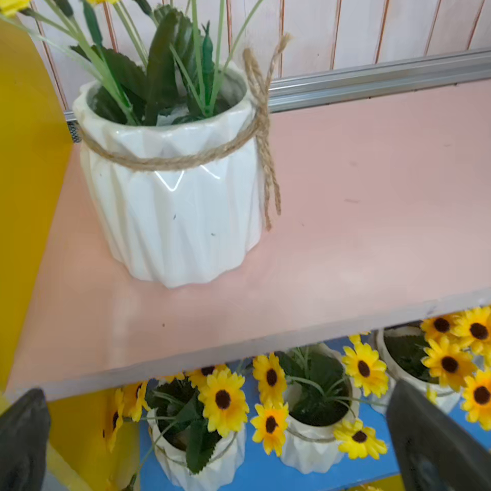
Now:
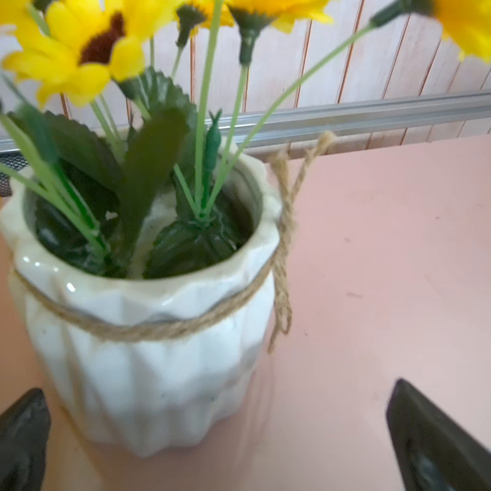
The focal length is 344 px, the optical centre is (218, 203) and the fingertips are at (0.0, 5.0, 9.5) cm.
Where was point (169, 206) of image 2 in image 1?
[183, 108]
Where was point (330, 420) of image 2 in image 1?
[313, 277]
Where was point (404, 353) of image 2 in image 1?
[385, 240]
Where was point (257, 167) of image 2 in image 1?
[244, 70]
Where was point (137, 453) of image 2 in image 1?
[166, 283]
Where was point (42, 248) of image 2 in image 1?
[98, 116]
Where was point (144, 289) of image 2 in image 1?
[156, 129]
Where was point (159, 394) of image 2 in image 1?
[172, 216]
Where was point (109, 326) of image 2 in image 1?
[137, 159]
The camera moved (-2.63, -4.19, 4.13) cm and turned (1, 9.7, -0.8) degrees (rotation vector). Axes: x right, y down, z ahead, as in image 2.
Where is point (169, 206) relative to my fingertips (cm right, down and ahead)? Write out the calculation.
In image 1: (183, 108)
Lens distortion: small, but non-square pixels can throw off triangulation
Depth ~ 11.2 cm
Right of the camera = (x - centre x) * depth / focal length = (169 - 218) * 11.2 / 344 = -1.6 cm
Down from the camera = (y - centre y) * depth / focal length = (206 - 203) * 11.2 / 344 = 0.1 cm
Offset = (right, down, depth) - fingertips = (-1.6, 0.1, 11.2) - (0.0, 5.0, 9.5) = (-1.6, -4.9, 1.7) cm
Between the fingers? no
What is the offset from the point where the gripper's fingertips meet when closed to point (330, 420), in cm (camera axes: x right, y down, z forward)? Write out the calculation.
In image 1: (313, 277)
Lens distortion: small
With the camera's turn undone = (313, 277) rotated by (-1, -9.7, 0.8) degrees = (252, 282)
Disparity in y = 282 - 420 = -138 px
Pixels from centre = 282 - 203 = 79 px
Depth = (focal length * move down - pixels from centre * move ahead) / disparity = (344 * (-4.19) - 79 * 4.13) / (-138) = (-1441.36 - 326.27) / (-138) = -1767.63 / (-138) = 12.8 cm
Right of the camera ~ 4.2 cm
Down from the camera ~ 7.6 cm
Offset = (right, down, depth) - fingertips = (4.2, 7.6, 12.8) - (0.0, 5.0, 9.5) = (4.2, 2.6, 3.3) cm
Between the fingers? no
